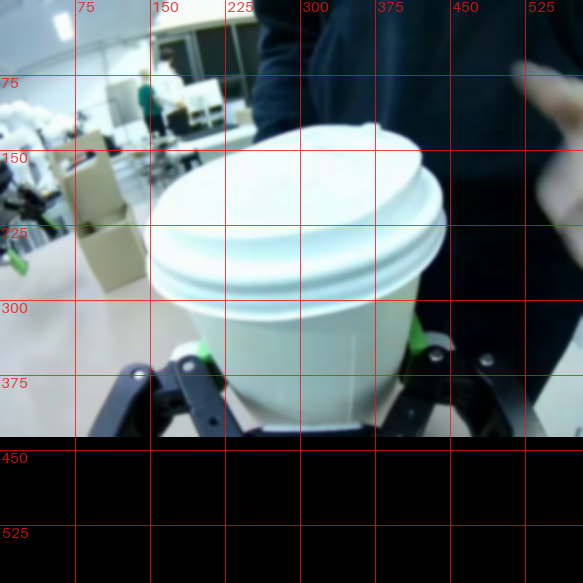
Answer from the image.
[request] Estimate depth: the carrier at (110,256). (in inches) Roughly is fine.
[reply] About 17 inches.
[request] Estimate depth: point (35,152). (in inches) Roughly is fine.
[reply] About 82 inches.
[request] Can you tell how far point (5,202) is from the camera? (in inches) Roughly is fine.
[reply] About 13 inches.
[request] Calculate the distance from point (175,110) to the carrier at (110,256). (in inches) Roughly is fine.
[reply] About 156 inches.
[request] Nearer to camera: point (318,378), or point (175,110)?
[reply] Point (318,378).
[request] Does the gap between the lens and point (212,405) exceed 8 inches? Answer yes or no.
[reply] No.
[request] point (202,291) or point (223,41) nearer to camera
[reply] Point (202,291).
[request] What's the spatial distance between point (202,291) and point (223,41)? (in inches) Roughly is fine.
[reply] About 272 inches.
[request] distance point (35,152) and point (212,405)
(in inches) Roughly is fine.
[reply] About 116 inches.
